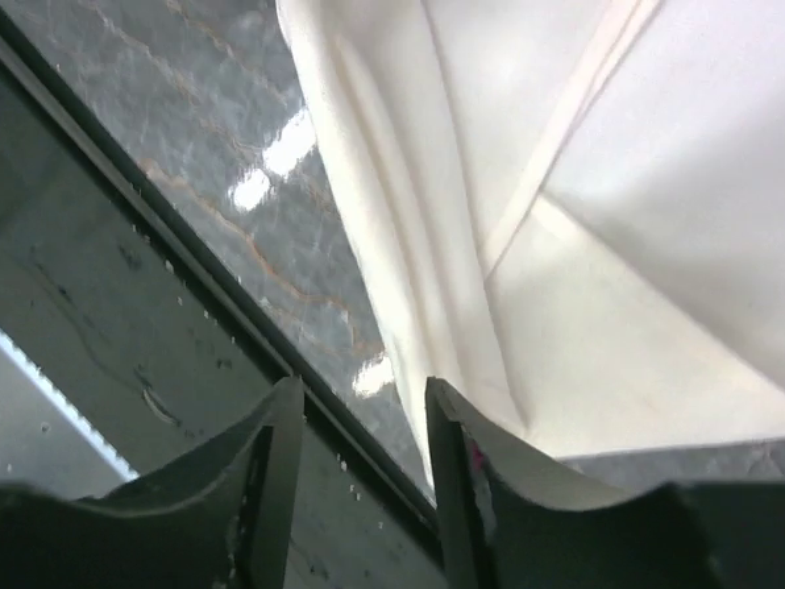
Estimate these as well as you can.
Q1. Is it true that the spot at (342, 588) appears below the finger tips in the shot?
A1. Yes.

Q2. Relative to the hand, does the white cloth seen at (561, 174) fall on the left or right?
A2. Right!

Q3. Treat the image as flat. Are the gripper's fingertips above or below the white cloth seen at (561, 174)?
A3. In the image, the gripper's fingertips are below the white cloth seen at (561, 174).

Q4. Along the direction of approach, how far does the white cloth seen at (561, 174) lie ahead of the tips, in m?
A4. About 0.089 metres along the axis.

